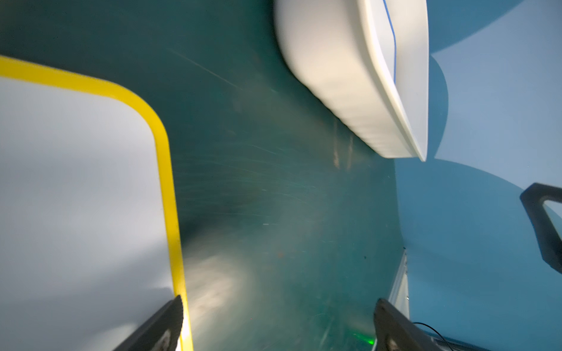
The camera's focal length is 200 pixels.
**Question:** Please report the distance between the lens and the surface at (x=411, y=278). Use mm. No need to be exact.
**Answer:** Its depth is about 572 mm.

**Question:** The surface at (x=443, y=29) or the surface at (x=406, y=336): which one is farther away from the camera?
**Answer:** The surface at (x=443, y=29), by depth.

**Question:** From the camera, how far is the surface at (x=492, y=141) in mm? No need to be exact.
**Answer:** 414 mm from the camera.

